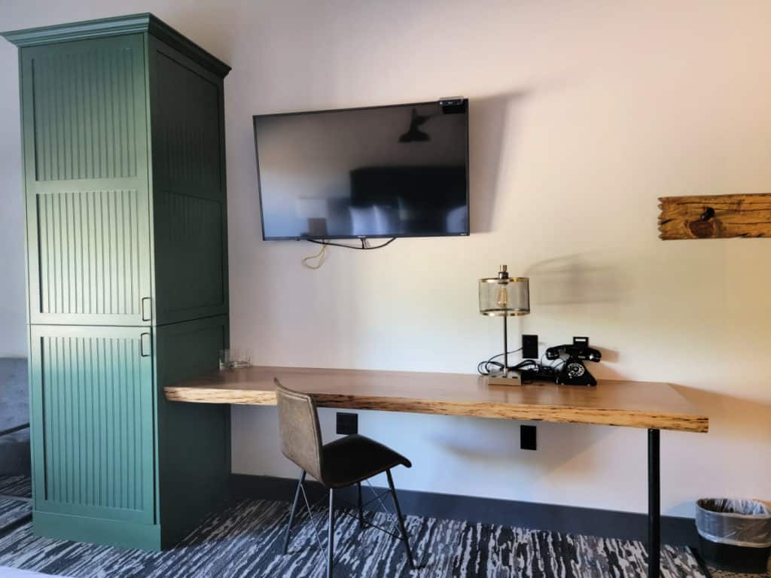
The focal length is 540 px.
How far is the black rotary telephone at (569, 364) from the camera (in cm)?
244.7
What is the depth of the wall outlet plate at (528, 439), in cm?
258.6
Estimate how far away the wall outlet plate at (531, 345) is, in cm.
256.6
